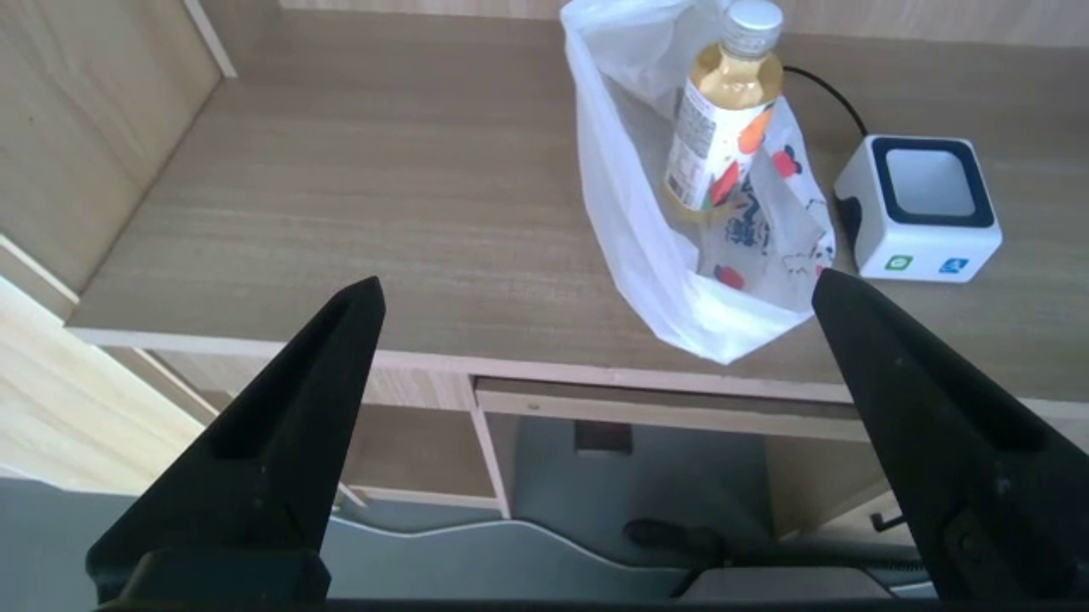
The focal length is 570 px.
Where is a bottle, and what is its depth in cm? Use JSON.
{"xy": [735, 79], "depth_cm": 39.5}
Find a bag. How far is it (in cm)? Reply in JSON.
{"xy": [720, 311], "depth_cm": 35.4}
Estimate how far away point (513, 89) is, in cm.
60.2
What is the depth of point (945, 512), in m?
0.086
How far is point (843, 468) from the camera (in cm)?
78.5
